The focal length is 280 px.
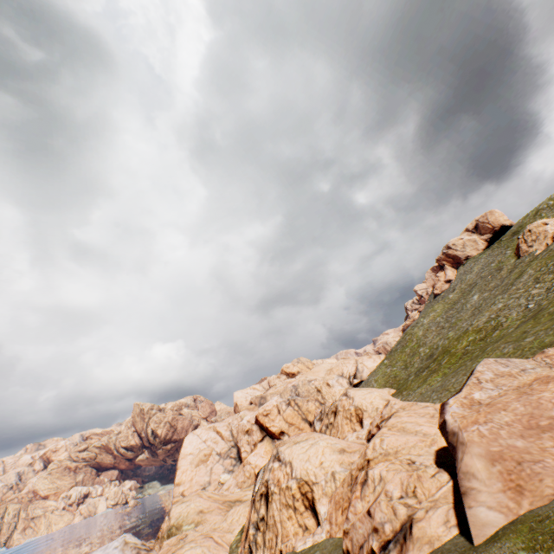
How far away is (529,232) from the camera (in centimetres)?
6650

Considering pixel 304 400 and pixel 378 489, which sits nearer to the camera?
pixel 378 489

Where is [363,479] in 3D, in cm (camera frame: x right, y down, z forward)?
(422, 991, 1358)

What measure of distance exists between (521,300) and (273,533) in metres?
47.9

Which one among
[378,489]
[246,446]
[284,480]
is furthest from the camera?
[246,446]

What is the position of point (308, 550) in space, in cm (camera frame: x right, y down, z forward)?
(178, 1547, 1564)

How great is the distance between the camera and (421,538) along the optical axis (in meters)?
8.44

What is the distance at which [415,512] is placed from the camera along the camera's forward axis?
9609 millimetres

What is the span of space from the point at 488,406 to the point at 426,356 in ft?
193

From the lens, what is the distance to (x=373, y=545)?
33.3 ft

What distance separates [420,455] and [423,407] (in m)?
8.13

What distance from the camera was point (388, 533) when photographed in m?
9.91

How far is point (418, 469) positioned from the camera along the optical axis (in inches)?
490

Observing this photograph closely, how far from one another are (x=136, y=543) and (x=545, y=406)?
68.1 feet

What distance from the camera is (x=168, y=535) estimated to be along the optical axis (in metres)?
33.6

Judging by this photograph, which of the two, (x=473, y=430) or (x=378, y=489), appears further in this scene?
(x=378, y=489)

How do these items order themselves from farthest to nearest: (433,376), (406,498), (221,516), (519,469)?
(433,376)
(221,516)
(406,498)
(519,469)

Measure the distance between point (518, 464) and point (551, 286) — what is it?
4650cm

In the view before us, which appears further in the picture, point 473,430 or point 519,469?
point 473,430

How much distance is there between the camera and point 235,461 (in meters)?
75.8

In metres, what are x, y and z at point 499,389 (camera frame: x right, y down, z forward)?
(10.85, 5.48, 13.53)

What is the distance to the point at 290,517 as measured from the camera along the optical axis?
19.0m

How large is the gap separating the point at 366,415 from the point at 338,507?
685 inches
